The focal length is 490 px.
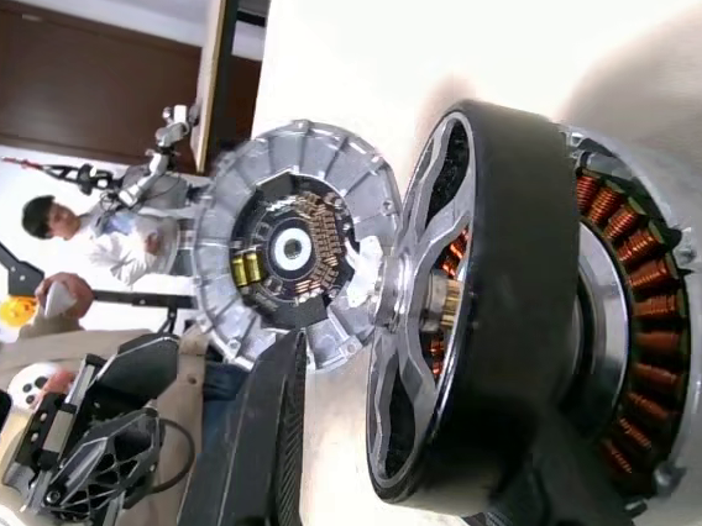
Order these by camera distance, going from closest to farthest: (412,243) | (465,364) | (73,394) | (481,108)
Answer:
(465,364), (481,108), (412,243), (73,394)

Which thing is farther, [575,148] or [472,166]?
[575,148]

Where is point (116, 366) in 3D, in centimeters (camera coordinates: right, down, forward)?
(-10.1, 4.5, 20.6)

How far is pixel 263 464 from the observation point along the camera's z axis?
0.062 metres

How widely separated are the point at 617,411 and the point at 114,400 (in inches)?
8.01

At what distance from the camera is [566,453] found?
65 mm

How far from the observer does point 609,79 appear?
135 millimetres

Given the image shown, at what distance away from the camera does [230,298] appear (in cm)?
16.3

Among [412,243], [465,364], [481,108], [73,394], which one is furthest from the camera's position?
[73,394]

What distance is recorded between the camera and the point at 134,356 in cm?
20.3

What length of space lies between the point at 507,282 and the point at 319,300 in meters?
0.093

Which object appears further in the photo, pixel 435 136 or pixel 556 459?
pixel 435 136

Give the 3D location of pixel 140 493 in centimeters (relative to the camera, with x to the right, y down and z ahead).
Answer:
(-8.9, 9.7, 19.9)

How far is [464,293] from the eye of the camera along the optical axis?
0.063 m

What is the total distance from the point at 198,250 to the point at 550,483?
134 millimetres

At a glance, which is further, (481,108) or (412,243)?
(412,243)

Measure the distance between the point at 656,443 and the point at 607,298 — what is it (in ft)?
0.085

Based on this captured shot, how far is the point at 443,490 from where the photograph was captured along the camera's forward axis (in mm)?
69

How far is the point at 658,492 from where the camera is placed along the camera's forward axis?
8.2 centimetres

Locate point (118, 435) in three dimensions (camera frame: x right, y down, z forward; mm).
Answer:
(-86, 64, 176)

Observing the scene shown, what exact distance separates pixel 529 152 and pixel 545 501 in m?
0.047

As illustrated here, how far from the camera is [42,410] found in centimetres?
20.5

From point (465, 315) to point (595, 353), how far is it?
0.149 ft
